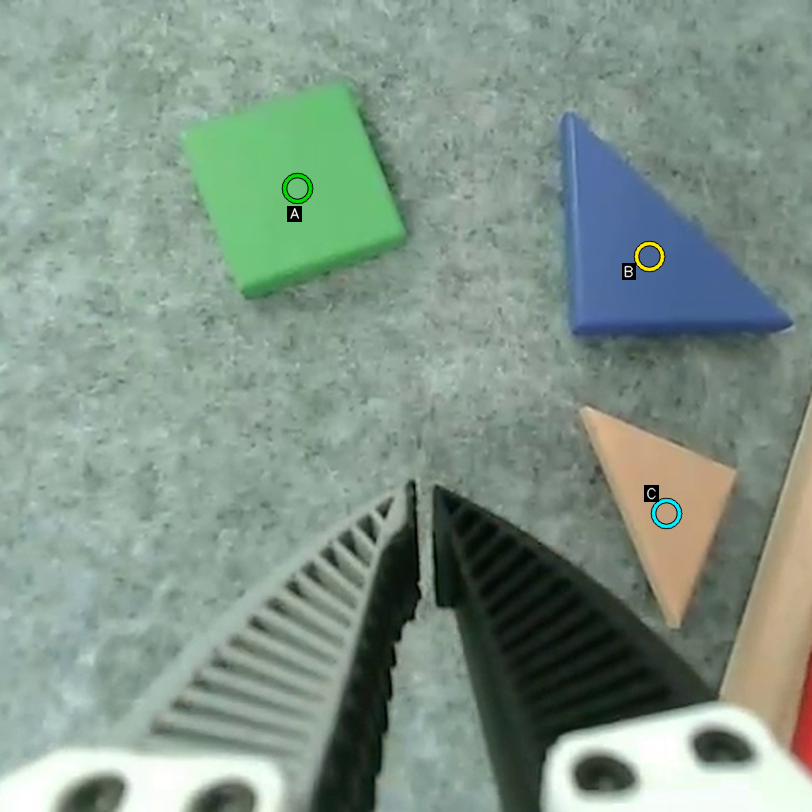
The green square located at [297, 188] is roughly 33 mm across.
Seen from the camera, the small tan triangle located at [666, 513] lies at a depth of 148 mm.
